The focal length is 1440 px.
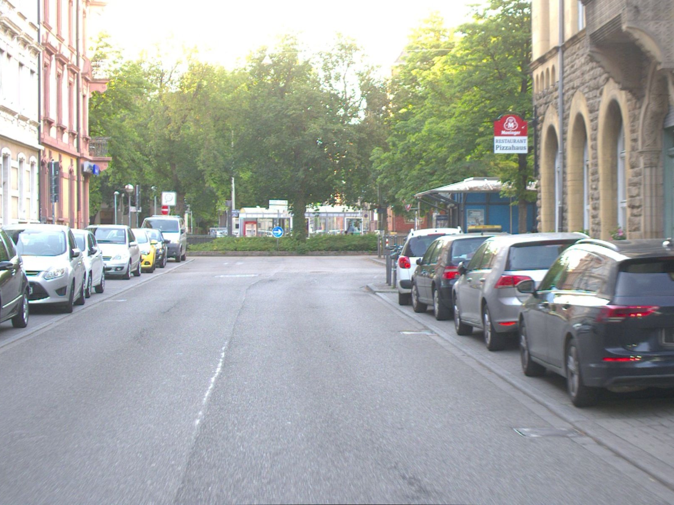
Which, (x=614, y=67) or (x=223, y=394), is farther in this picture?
(x=614, y=67)

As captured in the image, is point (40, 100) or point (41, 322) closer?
point (41, 322)

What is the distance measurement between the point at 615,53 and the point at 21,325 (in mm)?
10958

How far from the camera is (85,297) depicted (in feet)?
86.0

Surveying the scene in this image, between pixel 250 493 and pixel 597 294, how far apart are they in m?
5.03

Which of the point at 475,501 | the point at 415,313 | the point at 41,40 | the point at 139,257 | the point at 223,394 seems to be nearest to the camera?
the point at 475,501

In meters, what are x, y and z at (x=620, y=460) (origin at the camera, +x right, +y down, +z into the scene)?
(2.02, 1.47, 10.26)

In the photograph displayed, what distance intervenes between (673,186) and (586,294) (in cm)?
1198

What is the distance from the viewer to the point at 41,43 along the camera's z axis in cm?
5052

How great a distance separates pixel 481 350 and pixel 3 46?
2940 cm

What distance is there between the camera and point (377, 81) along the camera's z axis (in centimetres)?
7889

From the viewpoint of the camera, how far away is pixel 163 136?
79923mm

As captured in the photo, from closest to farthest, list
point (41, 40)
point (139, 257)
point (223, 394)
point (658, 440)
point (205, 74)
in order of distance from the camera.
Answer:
point (658, 440) < point (223, 394) < point (139, 257) < point (41, 40) < point (205, 74)

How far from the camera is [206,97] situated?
79.0m

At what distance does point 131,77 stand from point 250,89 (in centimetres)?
972

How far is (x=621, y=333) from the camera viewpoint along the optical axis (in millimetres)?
11983

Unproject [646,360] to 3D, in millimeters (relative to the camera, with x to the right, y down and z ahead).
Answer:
(2462, 857, 11470)

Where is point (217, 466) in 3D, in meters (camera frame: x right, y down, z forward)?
(-0.79, 1.41, 9.57)

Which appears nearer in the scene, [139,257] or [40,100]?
[139,257]

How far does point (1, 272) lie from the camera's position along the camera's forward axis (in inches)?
801

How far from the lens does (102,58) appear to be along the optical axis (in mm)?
67021

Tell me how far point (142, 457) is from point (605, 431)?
3.79 m

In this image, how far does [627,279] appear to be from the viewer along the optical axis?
12.1 m
